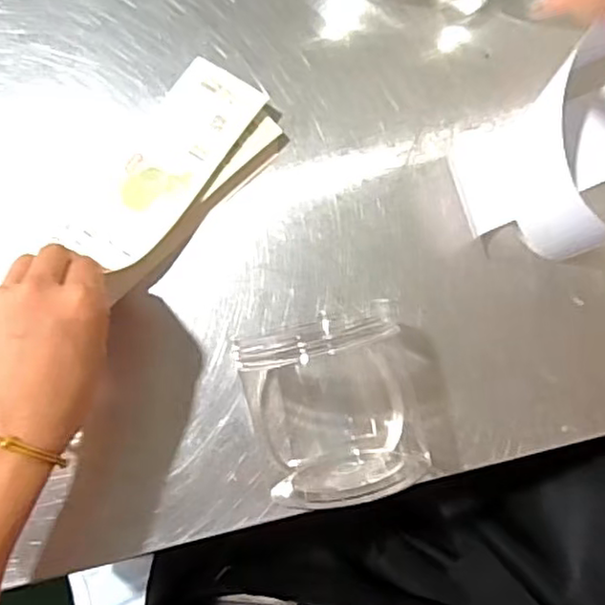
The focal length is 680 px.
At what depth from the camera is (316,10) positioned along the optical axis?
43.6 cm

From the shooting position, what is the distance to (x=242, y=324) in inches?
15.82

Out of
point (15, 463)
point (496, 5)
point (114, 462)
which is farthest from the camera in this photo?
point (496, 5)

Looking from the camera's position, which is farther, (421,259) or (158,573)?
(158,573)

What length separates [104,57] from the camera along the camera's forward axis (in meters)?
0.42

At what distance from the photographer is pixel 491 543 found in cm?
46.0

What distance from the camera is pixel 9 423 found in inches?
11.61

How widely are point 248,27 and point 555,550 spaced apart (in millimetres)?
377

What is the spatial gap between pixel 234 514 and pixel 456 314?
17.5 cm

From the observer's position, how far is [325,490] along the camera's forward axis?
352 millimetres

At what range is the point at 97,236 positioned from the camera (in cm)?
39.6

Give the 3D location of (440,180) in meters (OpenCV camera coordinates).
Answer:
(0.080, -0.073, 0.422)

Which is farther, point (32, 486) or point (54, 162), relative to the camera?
point (54, 162)

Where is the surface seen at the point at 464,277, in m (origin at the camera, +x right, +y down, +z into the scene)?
(0.093, -0.014, 0.415)

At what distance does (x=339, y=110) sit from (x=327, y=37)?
0.156ft

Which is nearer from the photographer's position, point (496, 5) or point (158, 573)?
point (496, 5)

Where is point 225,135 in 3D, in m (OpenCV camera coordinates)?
(-0.047, -0.098, 0.400)

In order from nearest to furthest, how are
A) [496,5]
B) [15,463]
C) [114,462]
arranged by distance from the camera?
[15,463]
[114,462]
[496,5]

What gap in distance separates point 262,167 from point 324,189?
0.131ft

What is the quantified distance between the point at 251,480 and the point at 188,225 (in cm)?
15.5

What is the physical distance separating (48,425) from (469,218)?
0.27 metres

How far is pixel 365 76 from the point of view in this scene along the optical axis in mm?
432

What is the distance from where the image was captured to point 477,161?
1.391 ft
